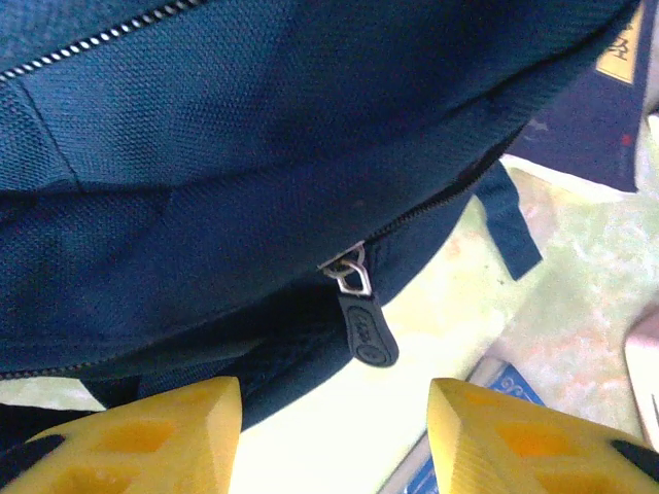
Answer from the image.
Q: How far back from the lens is pixel <332, 148>? Answer in centimetres. Just the number.
A: 7.7
Q: How far back from the lens is pixel <22, 435>? Answer in centimetres. Just the number.
A: 10.7
Q: How far back from the lens is pixel <263, 380>? Answer in centimetres. Just the number.
A: 10.9
Q: How far back from the lens is pixel <105, 352>? Answer in centimetres. Just the number.
A: 9.0
Q: How far back from the lens is pixel <44, 352>? Answer in centimetres. Just the number.
A: 8.8
Q: How far back from the lens is pixel <465, 276>? Answer in centimetres. Just the number.
A: 25.0
Q: Work out how far pixel <36, 267> is from the camera's viewpoint. Answer in centimetres. Just the number.
A: 8.2
